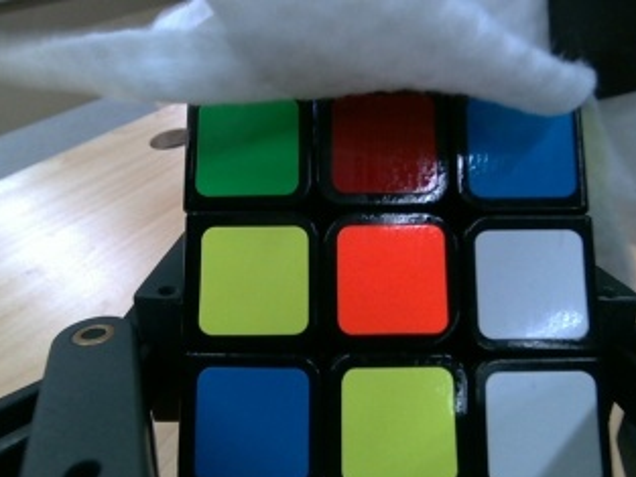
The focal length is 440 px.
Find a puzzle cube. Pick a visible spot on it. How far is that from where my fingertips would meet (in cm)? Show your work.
Where the fingertips would meet: at (356, 251), depth: about 11.2 cm
Puzzle cube: at (389, 283), depth: about 6.9 cm
Ahead = object depth - fingertip depth = 6.9 - 11.2 = -4.3 cm
Right of the fingertips: about 0.1 cm
Down from the fingertips: about 0.4 cm
Total distance = sqrt(ahead^2 + right^2 + down^2) = sqrt((-4.3)^2 + 0.1^2 + 0.4^2) = 4.3 cm
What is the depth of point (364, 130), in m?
0.07
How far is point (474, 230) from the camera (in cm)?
6.9
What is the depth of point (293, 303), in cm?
6.9
